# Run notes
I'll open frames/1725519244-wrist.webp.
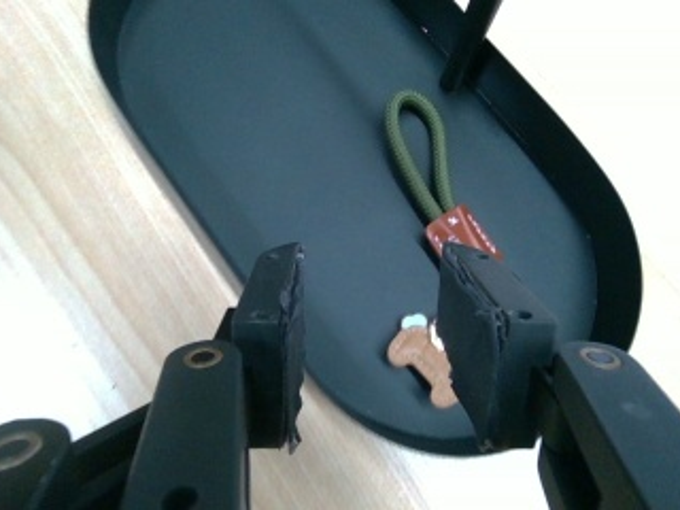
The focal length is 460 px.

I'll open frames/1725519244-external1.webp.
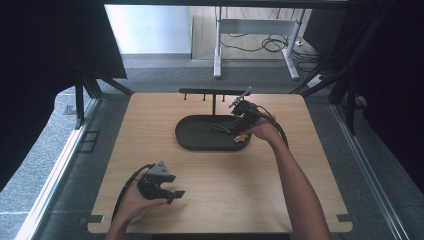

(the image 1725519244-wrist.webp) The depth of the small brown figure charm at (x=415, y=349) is 200 mm.
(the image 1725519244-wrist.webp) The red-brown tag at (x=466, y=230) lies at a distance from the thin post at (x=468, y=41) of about 83 mm.
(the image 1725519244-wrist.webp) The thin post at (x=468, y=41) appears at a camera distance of 203 mm.
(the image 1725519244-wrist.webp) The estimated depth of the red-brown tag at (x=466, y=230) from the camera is 213 mm.
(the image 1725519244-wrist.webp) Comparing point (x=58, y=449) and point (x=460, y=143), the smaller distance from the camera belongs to point (x=58, y=449).
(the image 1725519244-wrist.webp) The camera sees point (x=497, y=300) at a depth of 78 mm.
